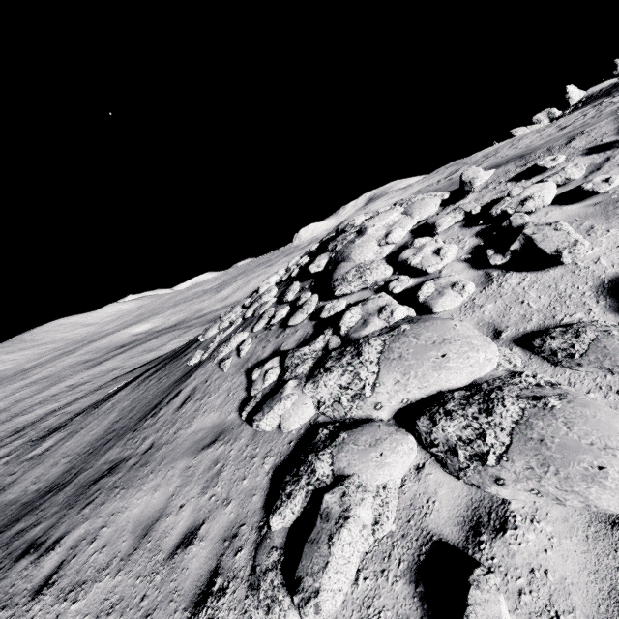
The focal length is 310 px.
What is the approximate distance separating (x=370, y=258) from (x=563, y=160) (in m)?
4.67

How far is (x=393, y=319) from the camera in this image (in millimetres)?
5391

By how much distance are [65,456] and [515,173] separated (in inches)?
747

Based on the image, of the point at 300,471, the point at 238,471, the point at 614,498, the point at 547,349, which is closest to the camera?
the point at 614,498

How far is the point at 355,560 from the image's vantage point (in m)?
3.00

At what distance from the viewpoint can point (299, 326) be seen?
325 inches

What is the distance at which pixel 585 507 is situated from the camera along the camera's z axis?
2.47 metres

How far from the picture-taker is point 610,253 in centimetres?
436

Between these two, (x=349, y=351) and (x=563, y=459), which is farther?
(x=349, y=351)

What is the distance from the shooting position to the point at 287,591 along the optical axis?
10.3ft

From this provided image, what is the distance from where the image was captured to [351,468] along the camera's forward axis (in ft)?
12.2

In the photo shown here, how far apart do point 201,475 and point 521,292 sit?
20.4 feet

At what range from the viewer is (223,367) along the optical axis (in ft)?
29.3

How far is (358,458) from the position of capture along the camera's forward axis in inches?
147

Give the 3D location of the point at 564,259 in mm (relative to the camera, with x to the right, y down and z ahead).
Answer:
(3673, -718, 4461)

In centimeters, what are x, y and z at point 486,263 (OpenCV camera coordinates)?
(326, -84, 569)

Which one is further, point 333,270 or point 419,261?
point 333,270

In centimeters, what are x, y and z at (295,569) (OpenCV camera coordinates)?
(-15, 280, 333)

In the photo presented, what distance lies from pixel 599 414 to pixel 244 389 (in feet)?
20.8

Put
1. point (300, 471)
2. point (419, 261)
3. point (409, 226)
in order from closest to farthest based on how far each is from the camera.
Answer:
point (300, 471)
point (419, 261)
point (409, 226)

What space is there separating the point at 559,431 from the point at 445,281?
10.4 feet

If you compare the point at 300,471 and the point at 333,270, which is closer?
the point at 300,471

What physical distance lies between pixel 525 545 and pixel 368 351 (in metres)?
2.82
